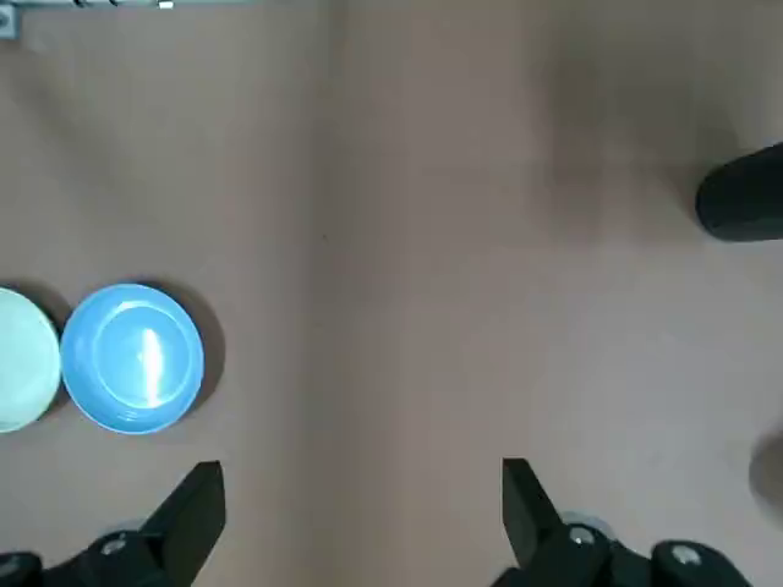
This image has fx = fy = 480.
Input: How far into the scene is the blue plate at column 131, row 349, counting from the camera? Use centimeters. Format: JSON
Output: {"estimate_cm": 64.4}
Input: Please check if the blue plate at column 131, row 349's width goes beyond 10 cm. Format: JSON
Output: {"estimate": true}
